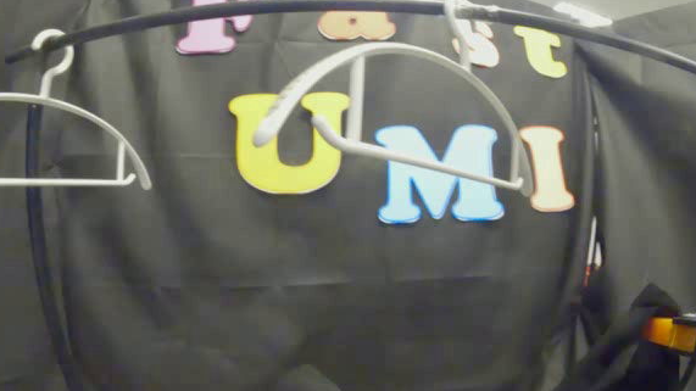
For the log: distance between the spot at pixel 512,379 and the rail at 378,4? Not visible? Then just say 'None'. approximately 1.353 m
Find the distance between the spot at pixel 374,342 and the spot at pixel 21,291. approximately 0.971 m
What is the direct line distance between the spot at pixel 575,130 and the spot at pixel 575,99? approximately 0.124 m
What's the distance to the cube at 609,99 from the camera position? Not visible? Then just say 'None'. None
